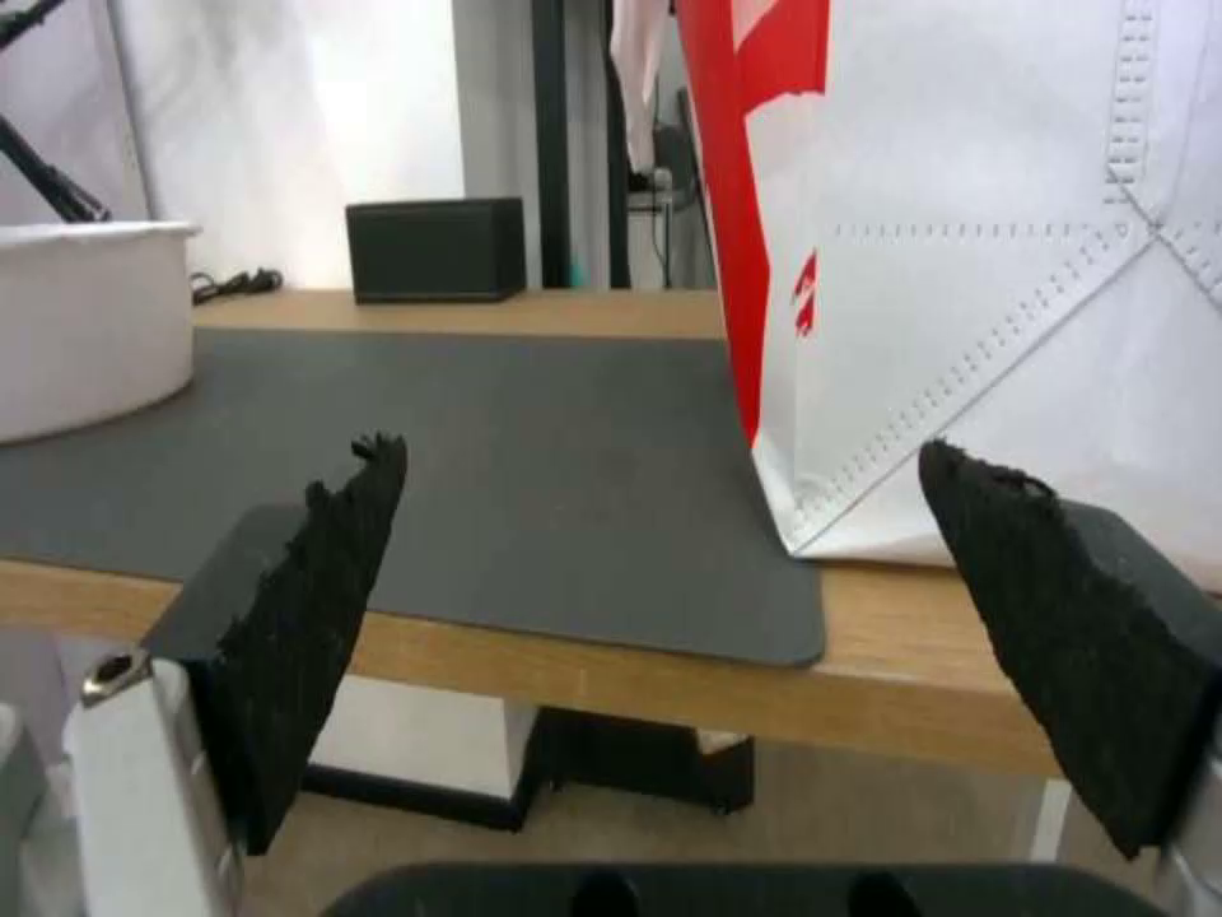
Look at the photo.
**Question:** The black box, length end to end in metres? Number only.
**Answer:** 0.224

**Question:** Let me know the depth of the black box. Answer in metres. Number only.
**Answer:** 0.782

